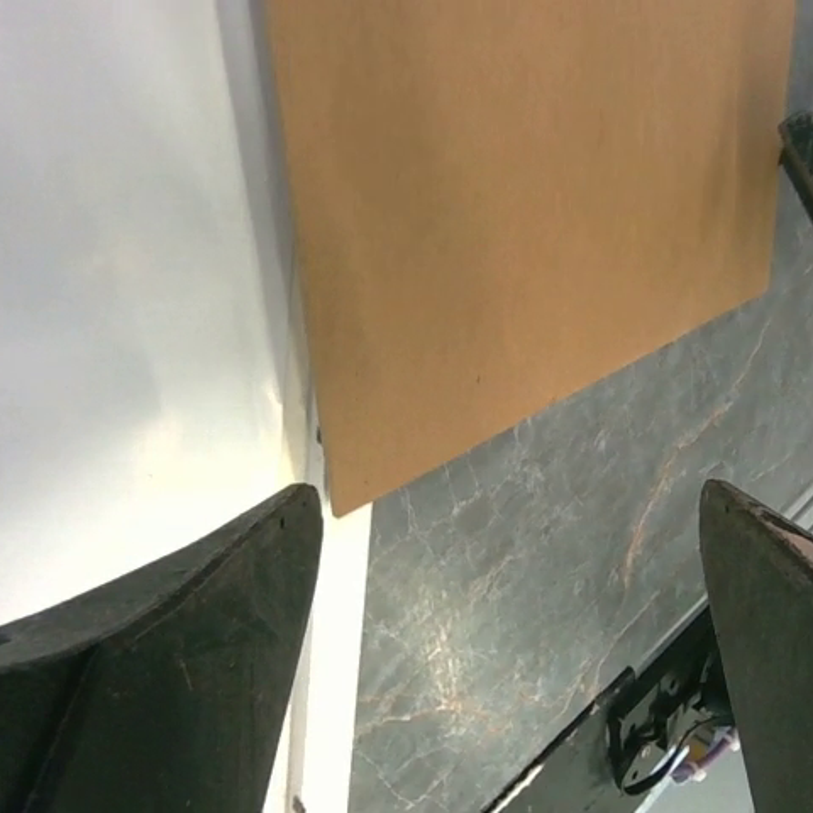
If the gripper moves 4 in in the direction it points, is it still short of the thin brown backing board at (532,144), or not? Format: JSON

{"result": true}

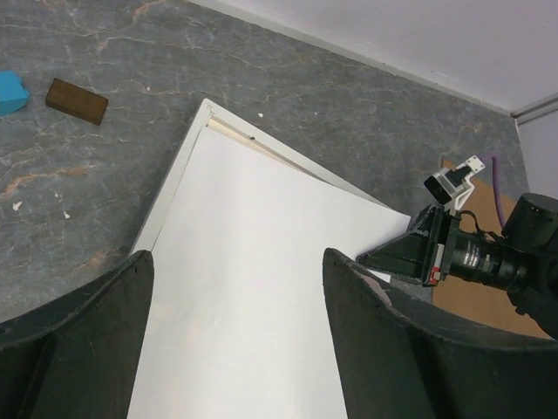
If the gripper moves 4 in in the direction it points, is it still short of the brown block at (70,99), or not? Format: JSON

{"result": true}

